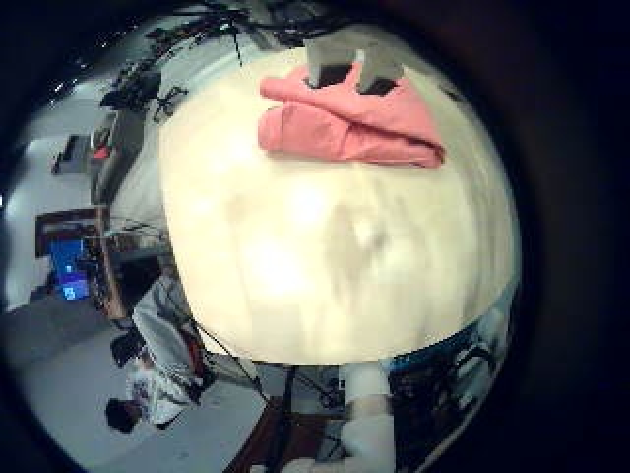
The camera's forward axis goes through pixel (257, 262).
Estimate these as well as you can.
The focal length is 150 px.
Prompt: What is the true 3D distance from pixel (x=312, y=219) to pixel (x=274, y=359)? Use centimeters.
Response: Best guess: 31.3 cm.

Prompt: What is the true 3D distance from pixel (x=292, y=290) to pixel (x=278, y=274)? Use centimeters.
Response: Best guess: 3.8 cm.

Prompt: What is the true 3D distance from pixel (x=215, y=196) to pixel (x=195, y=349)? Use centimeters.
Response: Best guess: 112.1 cm.

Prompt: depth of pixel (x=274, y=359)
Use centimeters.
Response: 30.7 cm.

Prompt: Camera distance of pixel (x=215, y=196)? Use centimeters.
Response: Roughly 28.7 cm from the viewpoint.

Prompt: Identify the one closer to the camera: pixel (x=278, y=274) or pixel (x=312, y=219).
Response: pixel (x=312, y=219)

